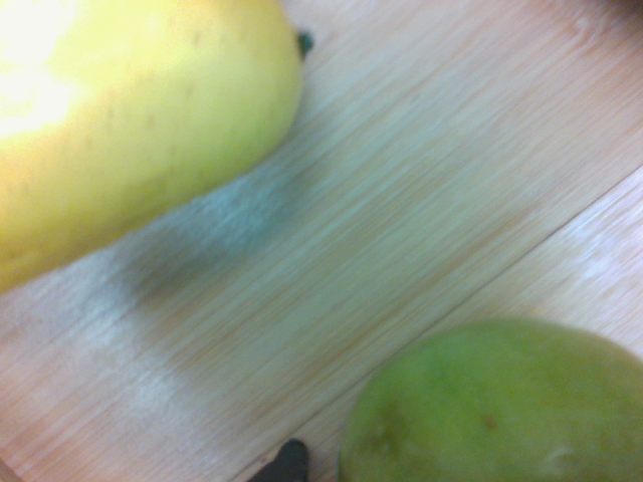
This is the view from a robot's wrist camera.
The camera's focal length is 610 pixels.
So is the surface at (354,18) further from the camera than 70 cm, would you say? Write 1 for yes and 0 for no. 0
